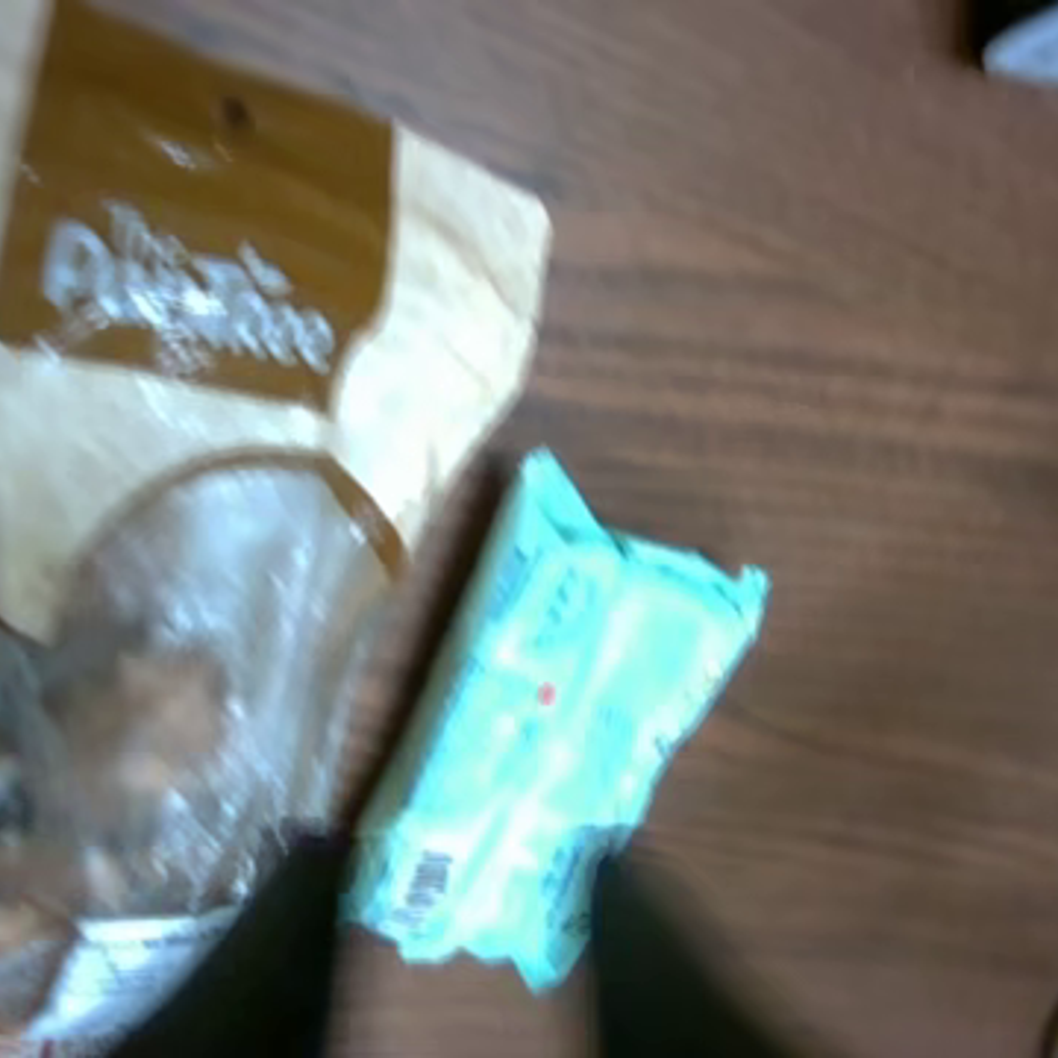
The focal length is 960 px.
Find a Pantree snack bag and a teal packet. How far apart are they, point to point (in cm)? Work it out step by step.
Pantree snack bag: at (145, 295), depth ≈ 16.2 cm
Teal packet: at (603, 630), depth ≈ 22.6 cm
Offset in the image plane ≈ 10.9 cm
Depth offset = 22.6 - 16.2 = 6.4 cm
Straight-line distance = √(offset in the image plane² + depth offset²) = √(10.9² + 6.4²) = 12.6 cm
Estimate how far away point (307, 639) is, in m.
0.197
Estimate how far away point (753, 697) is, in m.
0.284
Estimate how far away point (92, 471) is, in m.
0.168
